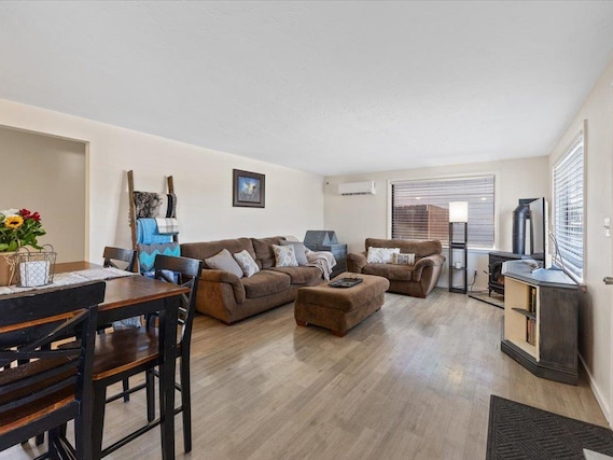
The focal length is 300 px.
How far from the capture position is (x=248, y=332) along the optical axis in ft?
10.6

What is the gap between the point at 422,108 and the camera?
2838 millimetres

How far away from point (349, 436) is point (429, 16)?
7.64 ft

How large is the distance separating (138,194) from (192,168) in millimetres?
932

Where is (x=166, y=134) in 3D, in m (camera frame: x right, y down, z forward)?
(-1.75, -1.19, 3.65)

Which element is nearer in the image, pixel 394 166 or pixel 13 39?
pixel 13 39

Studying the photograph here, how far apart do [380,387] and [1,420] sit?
2058mm

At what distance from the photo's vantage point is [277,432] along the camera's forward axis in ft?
5.61

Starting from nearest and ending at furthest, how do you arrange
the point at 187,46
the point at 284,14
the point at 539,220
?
the point at 284,14 → the point at 187,46 → the point at 539,220

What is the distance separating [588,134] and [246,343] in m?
3.45

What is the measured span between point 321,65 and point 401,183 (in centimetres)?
440

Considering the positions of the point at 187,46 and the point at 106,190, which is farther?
the point at 106,190

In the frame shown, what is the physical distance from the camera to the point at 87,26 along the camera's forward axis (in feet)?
5.35

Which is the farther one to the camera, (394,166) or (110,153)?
(394,166)

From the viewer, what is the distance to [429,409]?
1953mm

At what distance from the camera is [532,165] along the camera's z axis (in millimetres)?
4826

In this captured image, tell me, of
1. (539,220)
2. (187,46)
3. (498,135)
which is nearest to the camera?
(187,46)

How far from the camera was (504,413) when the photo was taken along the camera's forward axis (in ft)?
6.35

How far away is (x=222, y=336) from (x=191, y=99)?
2.32 m

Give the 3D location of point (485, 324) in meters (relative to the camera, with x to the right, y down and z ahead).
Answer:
(2.08, 1.11, 3.56)

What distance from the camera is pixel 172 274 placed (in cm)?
356

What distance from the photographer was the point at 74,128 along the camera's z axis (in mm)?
3019

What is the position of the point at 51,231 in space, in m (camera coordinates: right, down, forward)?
(-3.54, 0.02, 4.01)
